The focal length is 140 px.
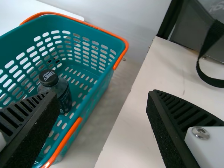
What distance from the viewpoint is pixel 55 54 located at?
47.1cm

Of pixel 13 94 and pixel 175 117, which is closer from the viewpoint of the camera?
pixel 175 117

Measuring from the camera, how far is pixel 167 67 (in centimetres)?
39.6

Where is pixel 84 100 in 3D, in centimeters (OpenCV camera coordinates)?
(-4.9, 3.2, 24.2)

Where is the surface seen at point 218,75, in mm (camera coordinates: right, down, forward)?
(315, -19, 399)

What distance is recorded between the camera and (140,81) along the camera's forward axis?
0.356 meters

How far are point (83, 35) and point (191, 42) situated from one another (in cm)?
32.7

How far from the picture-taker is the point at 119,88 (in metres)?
0.508

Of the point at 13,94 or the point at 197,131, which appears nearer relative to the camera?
the point at 197,131

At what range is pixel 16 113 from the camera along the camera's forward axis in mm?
84

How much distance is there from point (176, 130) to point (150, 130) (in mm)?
230

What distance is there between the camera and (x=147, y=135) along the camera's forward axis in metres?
0.280

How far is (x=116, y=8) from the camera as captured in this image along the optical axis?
65.4cm

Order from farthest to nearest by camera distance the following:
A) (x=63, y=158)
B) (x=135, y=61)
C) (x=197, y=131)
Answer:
(x=135, y=61) → (x=63, y=158) → (x=197, y=131)

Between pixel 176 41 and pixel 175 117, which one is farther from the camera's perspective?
pixel 176 41

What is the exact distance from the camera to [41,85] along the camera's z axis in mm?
319

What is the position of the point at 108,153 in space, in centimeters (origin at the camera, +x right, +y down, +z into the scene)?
(-0.6, 13.4, 25.5)

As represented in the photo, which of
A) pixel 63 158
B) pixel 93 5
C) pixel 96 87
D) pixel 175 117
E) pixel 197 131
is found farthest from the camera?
pixel 93 5

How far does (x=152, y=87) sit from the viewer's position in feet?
1.152

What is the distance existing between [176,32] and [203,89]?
0.185 metres

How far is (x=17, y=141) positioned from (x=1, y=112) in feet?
0.096

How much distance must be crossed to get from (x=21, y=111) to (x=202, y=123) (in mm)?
112

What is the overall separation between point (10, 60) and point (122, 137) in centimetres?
32.9
